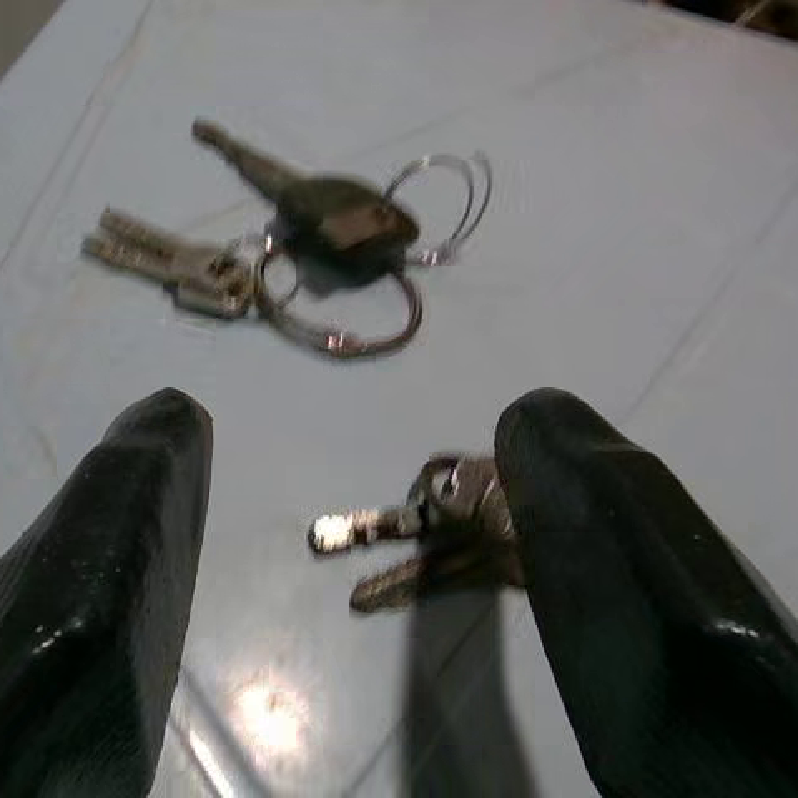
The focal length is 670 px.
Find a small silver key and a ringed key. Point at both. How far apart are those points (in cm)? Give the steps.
Small silver key: pixel (206, 278), depth ~ 14.7 cm
Ringed key: pixel (339, 216), depth ~ 15.9 cm
Offset across the image ~ 3.4 cm
Depth offset = 15.9 - 14.7 = 1.2 cm
Distance = sqrt(offset across the image**2 + depth offset**2) = sqrt(3.4**2 + 1.2**2) = 3.6 cm
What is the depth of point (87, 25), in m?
0.223
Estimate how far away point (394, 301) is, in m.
0.159
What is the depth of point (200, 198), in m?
0.171
